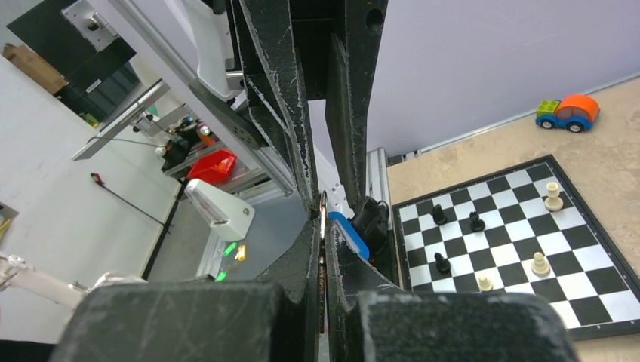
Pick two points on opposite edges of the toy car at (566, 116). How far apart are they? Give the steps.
Physical size ~ 6.1 cm
Edges: (565, 128), (570, 96)
Size in the image = sqrt((570 - 565)**2 + (128 - 96)**2) = 32 px
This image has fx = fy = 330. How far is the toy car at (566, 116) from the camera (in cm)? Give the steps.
Distance = focal length * physical size / size in the image = 330 * 6.1 / 32 = 62.9 cm
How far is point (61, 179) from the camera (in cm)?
224.4
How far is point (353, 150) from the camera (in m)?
0.14
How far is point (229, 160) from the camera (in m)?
1.32
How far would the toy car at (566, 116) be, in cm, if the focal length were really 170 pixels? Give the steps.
Distance = focal length * physical size / size in the image = 170 * 6.1 / 32 = 32.4 cm
